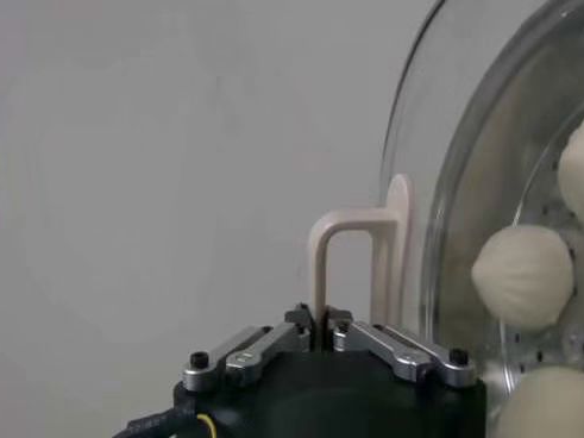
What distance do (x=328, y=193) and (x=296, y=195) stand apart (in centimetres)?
4.1

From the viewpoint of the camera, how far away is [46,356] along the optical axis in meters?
0.514

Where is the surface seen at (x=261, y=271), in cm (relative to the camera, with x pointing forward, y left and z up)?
(50.7, 4.0, -6.9)

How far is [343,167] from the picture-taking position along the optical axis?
0.501 metres

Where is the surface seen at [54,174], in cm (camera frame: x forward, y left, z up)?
(51.1, 31.1, 5.8)

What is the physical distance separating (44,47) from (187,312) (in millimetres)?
391

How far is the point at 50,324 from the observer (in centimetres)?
51.4

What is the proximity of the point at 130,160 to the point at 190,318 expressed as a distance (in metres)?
0.219

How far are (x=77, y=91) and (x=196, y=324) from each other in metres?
0.339

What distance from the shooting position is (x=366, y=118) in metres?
0.498

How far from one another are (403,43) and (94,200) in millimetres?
446

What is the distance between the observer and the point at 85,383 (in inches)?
20.18

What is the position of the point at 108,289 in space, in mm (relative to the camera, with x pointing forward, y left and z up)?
(512, 240, -93)

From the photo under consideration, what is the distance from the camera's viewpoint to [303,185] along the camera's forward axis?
50.2 cm

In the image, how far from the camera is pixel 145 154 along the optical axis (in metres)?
0.507

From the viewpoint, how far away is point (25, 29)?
508 mm

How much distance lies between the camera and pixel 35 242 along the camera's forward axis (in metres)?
0.513

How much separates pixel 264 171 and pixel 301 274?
0.140 meters
